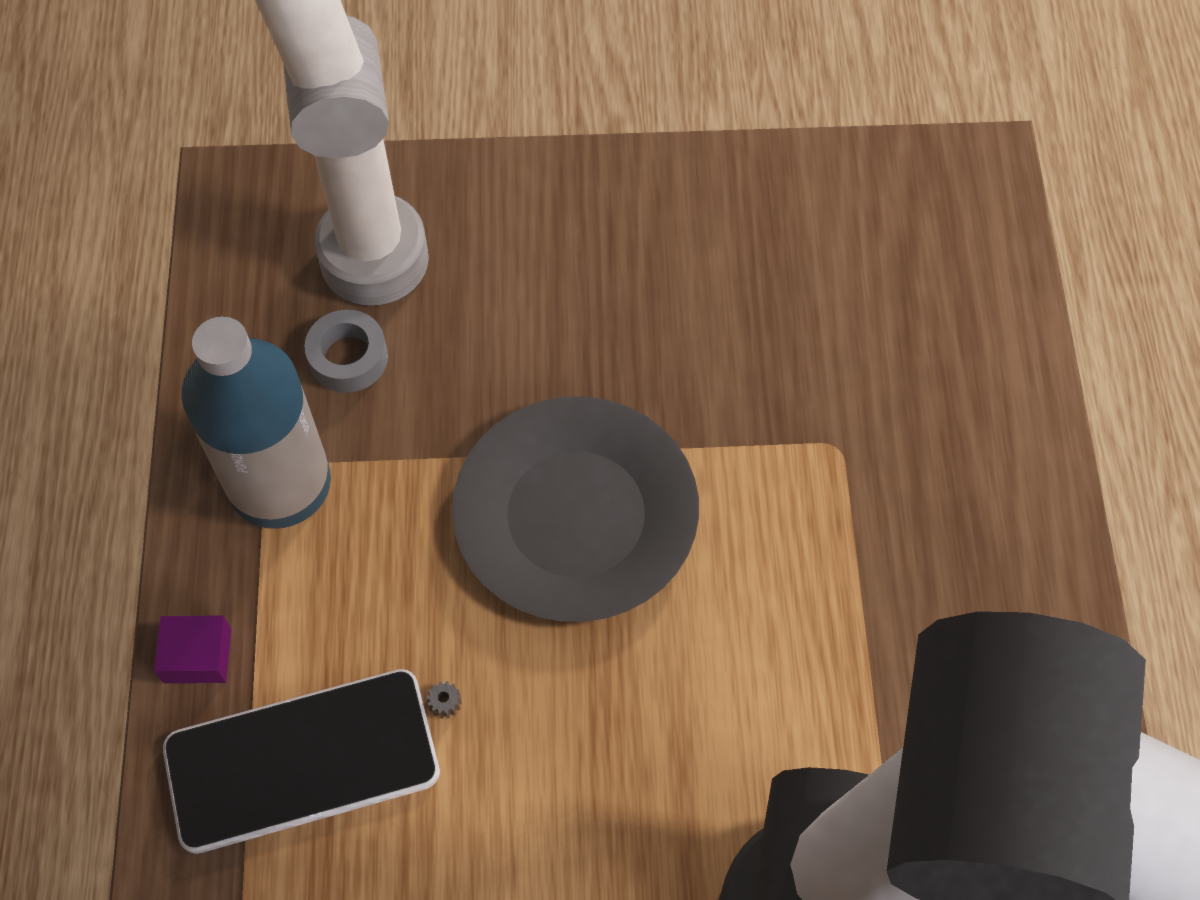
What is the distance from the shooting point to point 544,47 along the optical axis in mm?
2114

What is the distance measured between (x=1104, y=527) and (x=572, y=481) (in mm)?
340

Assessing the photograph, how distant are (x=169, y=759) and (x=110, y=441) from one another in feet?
3.171

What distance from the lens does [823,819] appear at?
0.766 meters

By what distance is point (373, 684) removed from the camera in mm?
987

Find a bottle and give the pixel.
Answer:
(255, 425)

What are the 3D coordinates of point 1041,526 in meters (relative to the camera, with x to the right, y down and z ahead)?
(0.281, 0.049, 1.042)

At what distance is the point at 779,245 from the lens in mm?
1137

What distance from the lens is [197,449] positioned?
3.505 ft

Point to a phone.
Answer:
[299, 761]

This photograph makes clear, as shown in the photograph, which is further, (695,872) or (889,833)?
(695,872)

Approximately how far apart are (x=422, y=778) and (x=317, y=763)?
0.063 meters

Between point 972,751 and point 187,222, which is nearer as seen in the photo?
point 972,751

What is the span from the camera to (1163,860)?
0.585 meters

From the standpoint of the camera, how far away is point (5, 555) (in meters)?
1.803

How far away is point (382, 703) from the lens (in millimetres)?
982

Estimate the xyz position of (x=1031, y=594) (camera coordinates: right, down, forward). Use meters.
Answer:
(0.269, 0.090, 1.022)

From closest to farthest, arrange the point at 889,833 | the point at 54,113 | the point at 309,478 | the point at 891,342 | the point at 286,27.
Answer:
the point at 889,833, the point at 286,27, the point at 309,478, the point at 891,342, the point at 54,113

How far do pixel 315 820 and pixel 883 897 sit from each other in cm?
38.4
